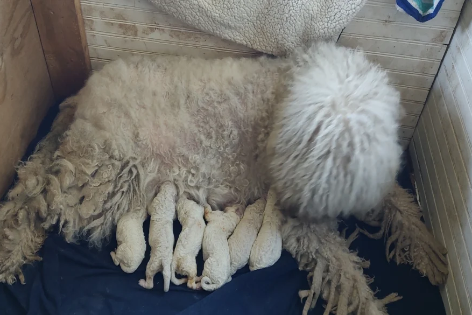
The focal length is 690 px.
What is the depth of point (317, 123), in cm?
136.4
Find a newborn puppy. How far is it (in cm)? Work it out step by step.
Position in the image: (161, 235)
Edges: (152, 287), (166, 181)
Size in pixels = sqrt((166 - 152)^2 + (287 - 181)^2) = 107 px
Actual size: about 23.0 cm
Depth = focal length * actual size / size in pixels = 690 * 23.0 / 107 = 148.3 cm
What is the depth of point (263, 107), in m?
1.484
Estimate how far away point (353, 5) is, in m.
1.452
